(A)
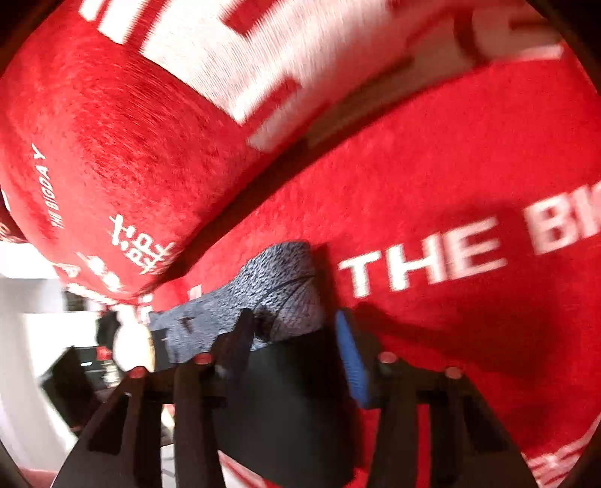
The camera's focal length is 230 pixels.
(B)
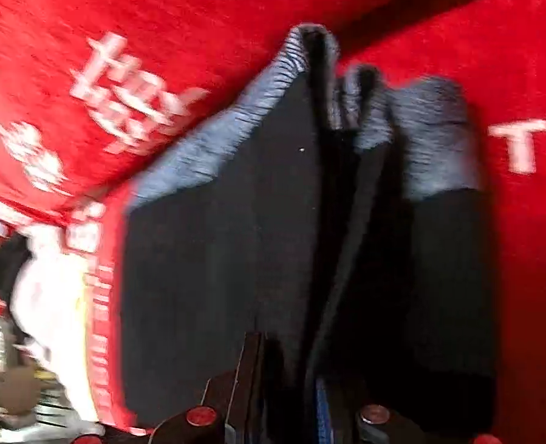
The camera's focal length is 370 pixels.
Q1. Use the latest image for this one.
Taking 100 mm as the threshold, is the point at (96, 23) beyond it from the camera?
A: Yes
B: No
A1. A

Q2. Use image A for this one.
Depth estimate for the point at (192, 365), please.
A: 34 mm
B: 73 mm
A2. B

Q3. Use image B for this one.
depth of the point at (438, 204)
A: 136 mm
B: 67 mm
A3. A

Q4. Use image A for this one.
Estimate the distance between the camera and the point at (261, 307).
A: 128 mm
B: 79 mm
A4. A

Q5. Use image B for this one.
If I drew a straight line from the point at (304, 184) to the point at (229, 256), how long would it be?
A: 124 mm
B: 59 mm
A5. B

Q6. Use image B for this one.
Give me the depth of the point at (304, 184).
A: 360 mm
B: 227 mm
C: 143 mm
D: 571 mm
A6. C

